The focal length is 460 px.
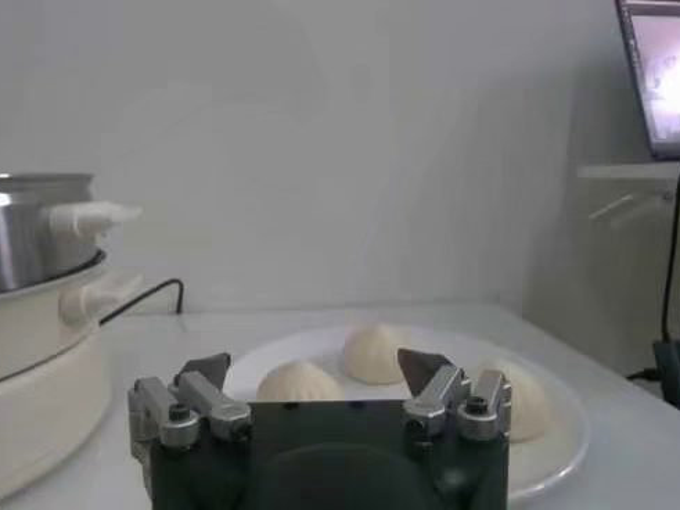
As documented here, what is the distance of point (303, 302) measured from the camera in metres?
0.72

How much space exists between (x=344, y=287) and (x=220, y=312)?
198 millimetres

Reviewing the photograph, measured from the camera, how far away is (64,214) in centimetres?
30.4

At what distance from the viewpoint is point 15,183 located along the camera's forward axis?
27.8 cm

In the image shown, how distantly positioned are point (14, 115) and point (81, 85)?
0.342ft

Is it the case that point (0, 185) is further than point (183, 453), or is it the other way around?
point (0, 185)

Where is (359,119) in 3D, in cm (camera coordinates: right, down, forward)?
(2.8, -20.0, 68.6)

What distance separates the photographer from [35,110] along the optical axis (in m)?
0.61

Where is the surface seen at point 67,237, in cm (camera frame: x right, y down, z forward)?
(-19.5, -1.3, 31.1)

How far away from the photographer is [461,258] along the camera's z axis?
0.75 metres

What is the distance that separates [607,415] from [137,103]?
66.8 cm

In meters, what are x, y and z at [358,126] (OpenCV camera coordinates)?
(0.026, -0.191, 0.688)

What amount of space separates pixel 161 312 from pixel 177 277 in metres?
0.06

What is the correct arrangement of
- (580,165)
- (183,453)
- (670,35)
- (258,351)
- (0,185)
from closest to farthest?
(183,453), (0,185), (258,351), (670,35), (580,165)

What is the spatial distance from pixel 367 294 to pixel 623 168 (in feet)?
1.26

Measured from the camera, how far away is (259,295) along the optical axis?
2.329 ft

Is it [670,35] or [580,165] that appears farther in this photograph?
[580,165]

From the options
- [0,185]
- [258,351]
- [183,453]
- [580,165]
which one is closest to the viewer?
[183,453]

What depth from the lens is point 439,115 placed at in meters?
0.71

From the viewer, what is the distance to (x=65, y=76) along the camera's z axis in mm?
608

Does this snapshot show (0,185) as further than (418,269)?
No

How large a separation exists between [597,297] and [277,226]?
0.56m

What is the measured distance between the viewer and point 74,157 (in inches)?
24.73
